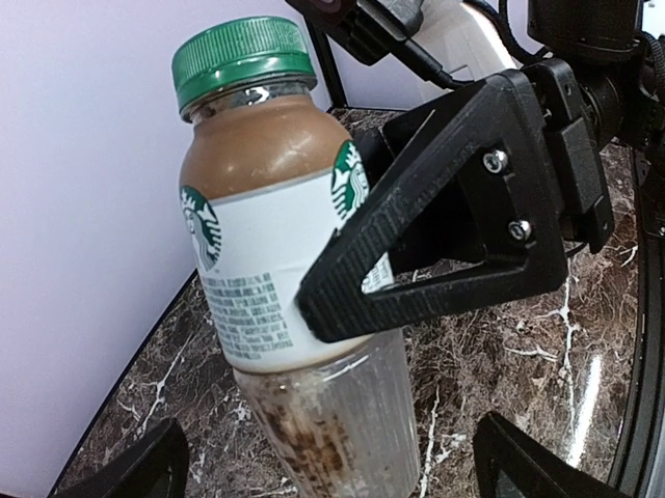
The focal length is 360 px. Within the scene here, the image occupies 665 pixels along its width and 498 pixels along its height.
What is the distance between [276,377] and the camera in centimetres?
9.2

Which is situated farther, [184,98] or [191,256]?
[191,256]

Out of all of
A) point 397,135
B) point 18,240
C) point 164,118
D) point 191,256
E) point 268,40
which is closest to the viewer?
point 268,40

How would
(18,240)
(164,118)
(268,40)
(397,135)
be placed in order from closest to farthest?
(268,40), (397,135), (18,240), (164,118)

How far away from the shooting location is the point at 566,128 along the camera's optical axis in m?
0.08

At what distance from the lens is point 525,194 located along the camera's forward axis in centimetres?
8.4

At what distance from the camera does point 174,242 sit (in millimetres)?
610

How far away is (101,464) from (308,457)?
1.857 feet

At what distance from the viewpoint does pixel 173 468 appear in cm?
8.1

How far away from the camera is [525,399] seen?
1.130 feet

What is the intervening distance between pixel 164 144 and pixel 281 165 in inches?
21.83

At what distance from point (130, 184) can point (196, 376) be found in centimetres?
32.1

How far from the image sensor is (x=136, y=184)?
1.709ft

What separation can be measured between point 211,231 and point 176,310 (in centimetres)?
56.8

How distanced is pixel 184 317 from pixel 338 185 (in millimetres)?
562

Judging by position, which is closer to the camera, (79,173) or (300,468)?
(300,468)

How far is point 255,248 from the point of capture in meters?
0.08

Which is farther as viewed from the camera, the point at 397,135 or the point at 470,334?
the point at 470,334

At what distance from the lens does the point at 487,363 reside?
388 mm

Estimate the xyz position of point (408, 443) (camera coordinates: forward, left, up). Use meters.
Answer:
(0.112, -0.030, -0.069)

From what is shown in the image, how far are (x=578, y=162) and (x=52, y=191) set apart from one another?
1.849 ft

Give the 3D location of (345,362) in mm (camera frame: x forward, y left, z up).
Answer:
(94, -6, -30)

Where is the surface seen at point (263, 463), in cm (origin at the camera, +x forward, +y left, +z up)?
(38.8, 7.6, -26.7)
